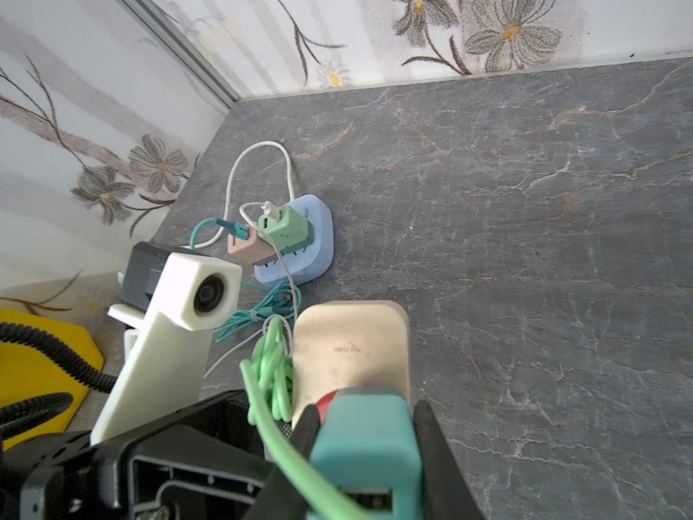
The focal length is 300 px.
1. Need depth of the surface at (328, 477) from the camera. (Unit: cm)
7.1 centimetres
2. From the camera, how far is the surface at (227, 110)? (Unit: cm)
72.2 centimetres
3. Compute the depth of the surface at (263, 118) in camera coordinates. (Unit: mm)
586 millimetres
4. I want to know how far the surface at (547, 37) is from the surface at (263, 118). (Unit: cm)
46.3 centimetres
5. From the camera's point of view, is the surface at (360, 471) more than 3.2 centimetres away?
yep
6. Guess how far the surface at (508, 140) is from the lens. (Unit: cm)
30.3 centimetres
